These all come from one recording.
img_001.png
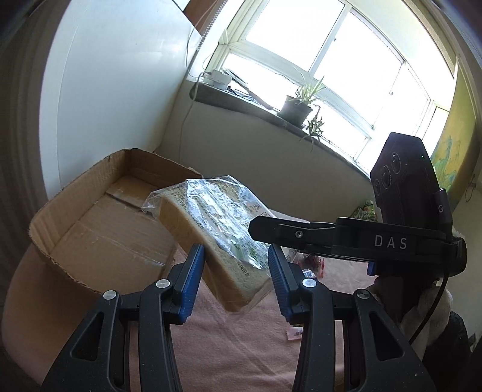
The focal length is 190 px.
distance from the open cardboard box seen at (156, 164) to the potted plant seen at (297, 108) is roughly 26.7 in
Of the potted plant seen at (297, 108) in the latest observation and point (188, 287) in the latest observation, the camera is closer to point (188, 287) in the latest observation.
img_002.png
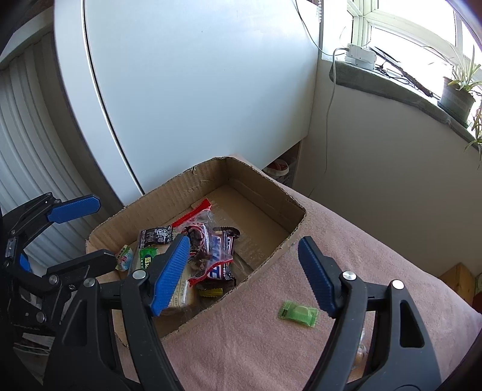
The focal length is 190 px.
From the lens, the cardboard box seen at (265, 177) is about 9.9 in away.
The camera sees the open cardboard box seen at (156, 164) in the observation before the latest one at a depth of 12.9 in.
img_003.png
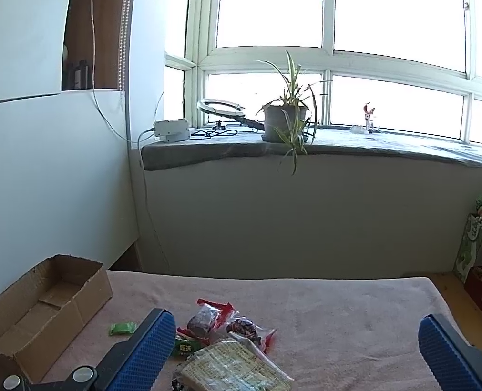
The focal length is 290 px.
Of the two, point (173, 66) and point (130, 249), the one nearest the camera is point (130, 249).
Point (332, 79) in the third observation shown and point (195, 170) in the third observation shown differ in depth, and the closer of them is point (195, 170) in the third observation shown.
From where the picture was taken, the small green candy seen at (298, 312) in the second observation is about 6.9 in away.
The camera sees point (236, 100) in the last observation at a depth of 62.3 in.
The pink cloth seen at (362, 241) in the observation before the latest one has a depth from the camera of 9.3 in.
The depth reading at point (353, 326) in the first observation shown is 2.0 in.
